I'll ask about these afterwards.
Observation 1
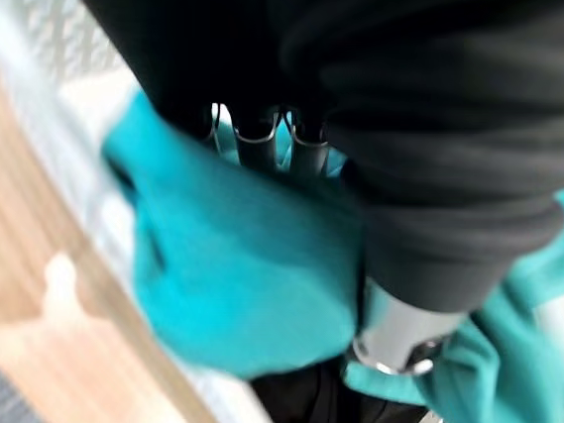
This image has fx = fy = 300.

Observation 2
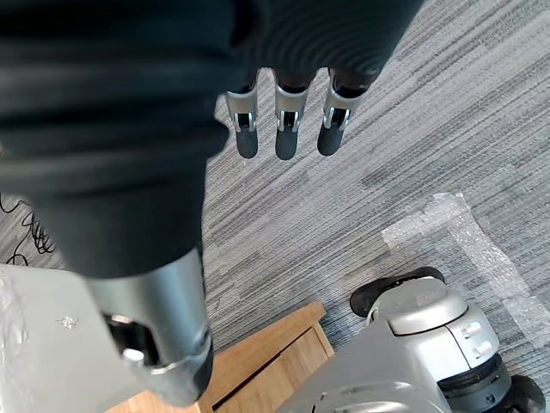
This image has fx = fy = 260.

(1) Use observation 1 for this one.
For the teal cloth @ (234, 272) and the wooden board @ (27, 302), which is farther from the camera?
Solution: the wooden board
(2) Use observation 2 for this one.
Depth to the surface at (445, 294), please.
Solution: approximately 26.0cm
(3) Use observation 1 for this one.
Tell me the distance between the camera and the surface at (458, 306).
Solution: approximately 7.2cm
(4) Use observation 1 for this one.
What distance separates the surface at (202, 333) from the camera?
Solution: approximately 9.2cm
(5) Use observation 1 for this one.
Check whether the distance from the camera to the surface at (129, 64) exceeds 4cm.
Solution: yes
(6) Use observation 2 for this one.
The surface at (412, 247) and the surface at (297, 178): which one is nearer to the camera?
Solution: the surface at (412, 247)
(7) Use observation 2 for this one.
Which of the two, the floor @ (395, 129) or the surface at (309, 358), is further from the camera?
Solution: the floor @ (395, 129)
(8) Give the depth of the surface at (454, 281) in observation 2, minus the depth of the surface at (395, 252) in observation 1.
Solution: 48.0cm
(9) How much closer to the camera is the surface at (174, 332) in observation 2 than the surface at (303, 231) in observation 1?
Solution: 2.1cm
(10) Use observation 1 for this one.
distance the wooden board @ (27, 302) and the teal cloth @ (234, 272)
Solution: approximately 20.1cm
